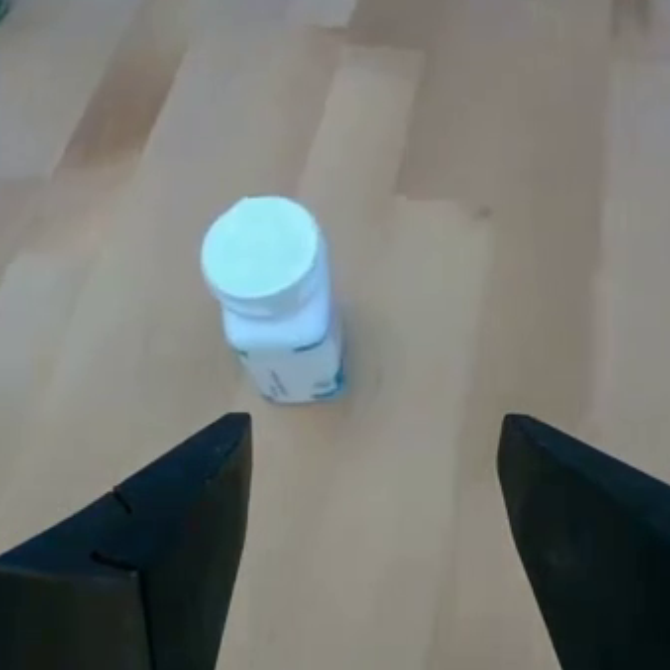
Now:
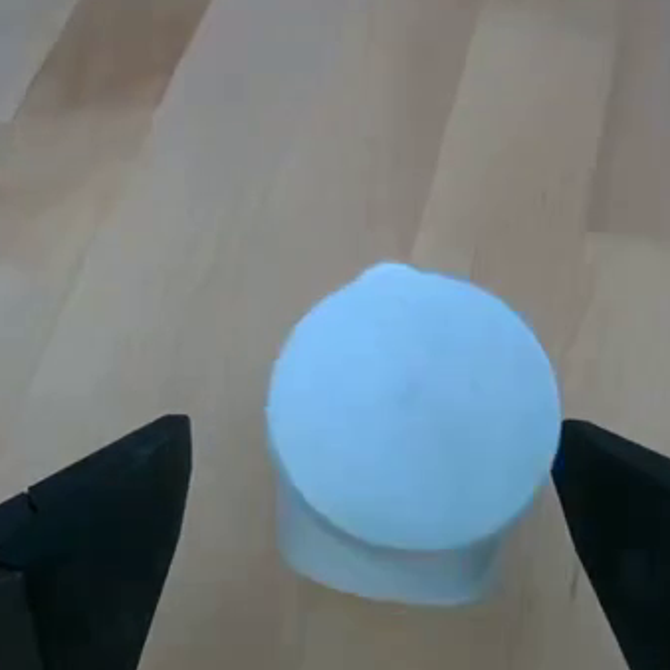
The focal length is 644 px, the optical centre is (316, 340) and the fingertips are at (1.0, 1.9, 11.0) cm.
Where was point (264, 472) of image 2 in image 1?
[230, 380]
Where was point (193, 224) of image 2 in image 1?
[162, 226]
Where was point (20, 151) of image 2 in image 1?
[58, 193]
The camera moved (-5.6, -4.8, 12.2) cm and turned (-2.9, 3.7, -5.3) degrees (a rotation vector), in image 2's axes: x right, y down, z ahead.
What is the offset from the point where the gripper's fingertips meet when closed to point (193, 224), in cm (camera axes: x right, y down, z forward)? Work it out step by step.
In image 1: (162, 226)
Lens distortion: small
With the camera's turn undone = (162, 226) rotated by (2.9, -3.7, 5.3) degrees = (129, 174)
Disparity in x = 129 - 193 = -64 px
Pixels from centre = 129 - 316 = -187 px
Depth = (focal length * move right - pixels from centre * move ahead) / disparity = (644 * (-5.6) - (-187) * 12.2) / (-64) = (-3606.4 - (-2281.4)) / (-64) = -1325 / (-64) = 20.7 cm
Right of the camera = (x - centre x) * depth / focal length = (193 - 316) * 20.7 / 644 = -4.0 cm
Down from the camera = (y - centre y) * depth / focal length = (224 - 340) * 20.7 / 644 = -3.7 cm
Offset = (right, down, depth) - fingertips = (-4.0, -3.7, 20.7) - (1.0, 1.9, 11.0) = (-5.0, -5.6, 9.7) cm
If I closed now, would that point be between the fingertips? no
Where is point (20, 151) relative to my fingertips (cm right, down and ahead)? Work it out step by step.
In image 1: (58, 193)
Lens distortion: small
With the camera's turn undone = (58, 193) rotated by (2.9, -3.7, 5.3) degrees = (21, 127)
Disparity in y = 127 - 151 = -24 px
Pixels from centre = 127 - 340 = -213 px
Depth = (focal length * move down - pixels from centre * move ahead) / disparity = (644 * (-4.8) - (-213) * 12.2) / (-24) = (-3091.2 - (-2598.6)) / (-24) = -492.6 / (-24) = 20.5 cm
Right of the camera = (x - centre x) * depth / focal length = (20 - 316) * 20.5 / 644 = -9.4 cm
Down from the camera = (y - centre y) * depth / focal length = (151 - 340) * 20.5 / 644 = -6.0 cm
Offset = (right, down, depth) - fingertips = (-9.4, -6.0, 20.5) - (1.0, 1.9, 11.0) = (-10.4, -7.9, 9.5) cm
If I closed now, would that point be between the fingertips? no
